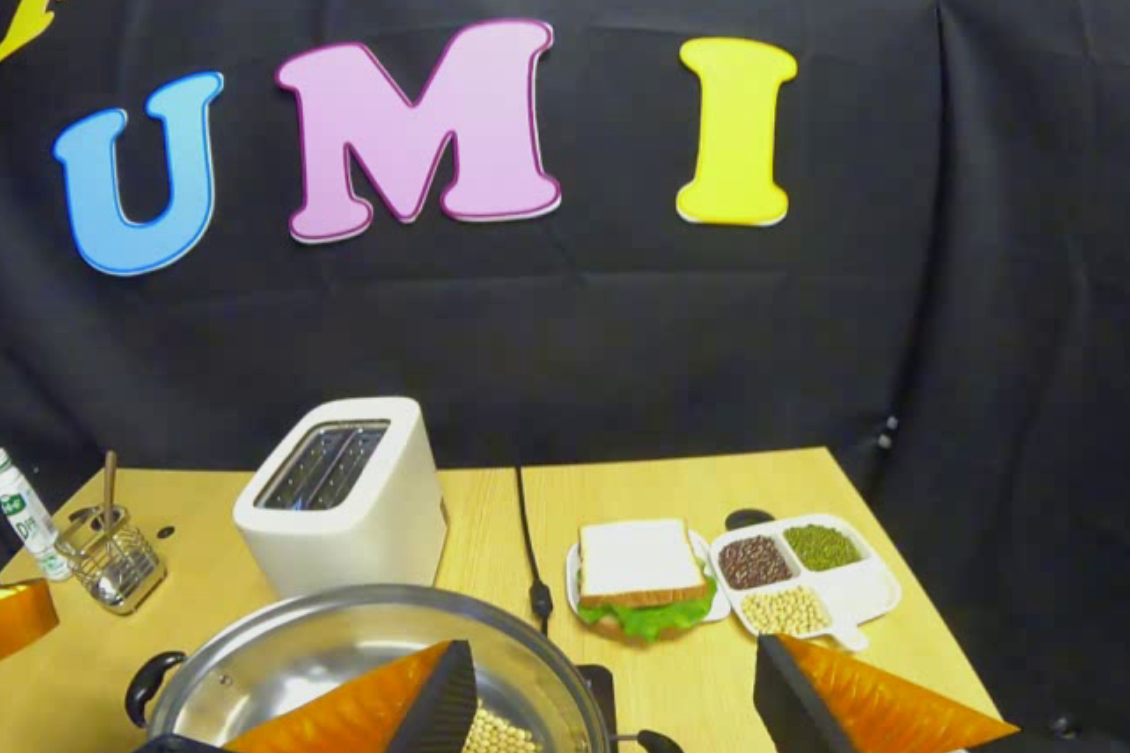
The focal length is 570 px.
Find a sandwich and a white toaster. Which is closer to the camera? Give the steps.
Sandwich: pixel (646, 588), depth ≈ 44.3 cm
White toaster: pixel (342, 509), depth ≈ 39.0 cm
Compare the depths: 39.0 < 44.3
Closer: white toaster
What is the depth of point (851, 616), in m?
0.43
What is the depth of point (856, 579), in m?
0.47
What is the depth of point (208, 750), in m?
0.06
